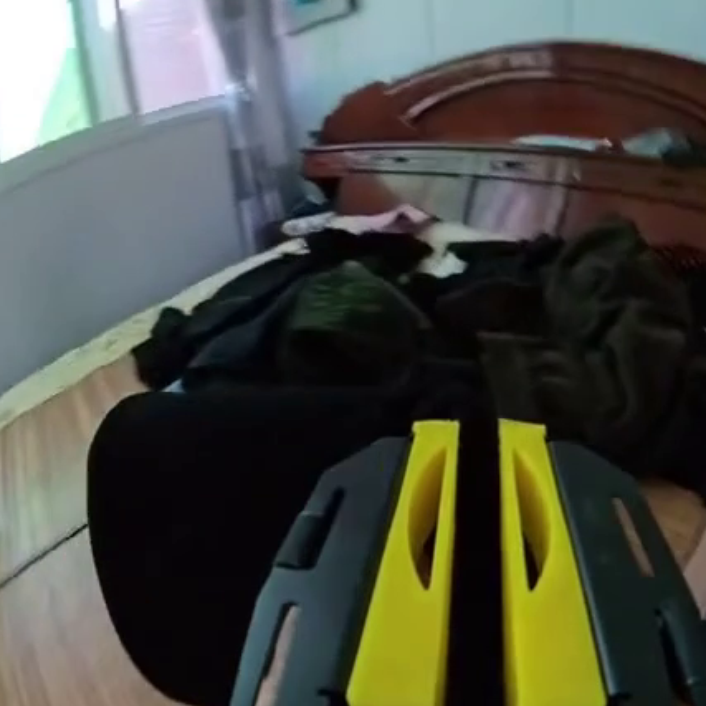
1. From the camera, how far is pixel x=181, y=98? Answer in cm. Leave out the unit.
258.5
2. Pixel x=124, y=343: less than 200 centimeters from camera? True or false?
true
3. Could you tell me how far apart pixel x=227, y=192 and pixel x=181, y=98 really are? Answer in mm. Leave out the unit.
655
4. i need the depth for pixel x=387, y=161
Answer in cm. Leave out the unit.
200.7
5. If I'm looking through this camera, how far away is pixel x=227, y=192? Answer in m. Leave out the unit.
2.812
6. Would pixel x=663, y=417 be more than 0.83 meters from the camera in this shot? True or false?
false
